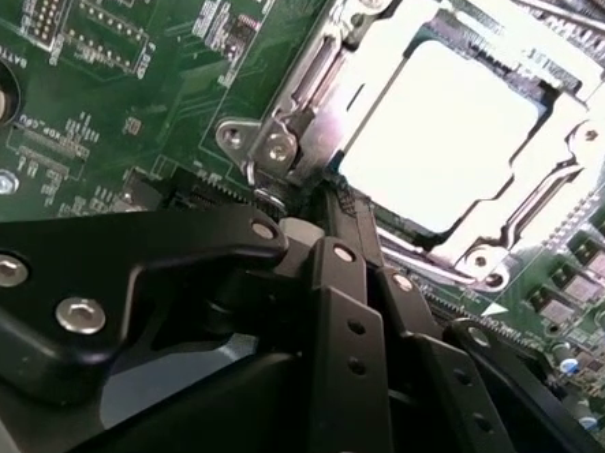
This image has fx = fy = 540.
> Check whether the cpu at x=444, y=133 lies at a greater depth than the spot at x=503, y=355.
yes
> If I drew a straight line from the cpu at x=444, y=133 to the metal-framed socket at x=287, y=133, how long would it be in cm?
Just about 4.2cm.
> What's the distance to the metal-framed socket at x=287, y=133 from the camera position in cm?
14.7cm, roughly.
> How far back from the lens is the spot at x=361, y=194 in cm?
15.4cm from the camera.
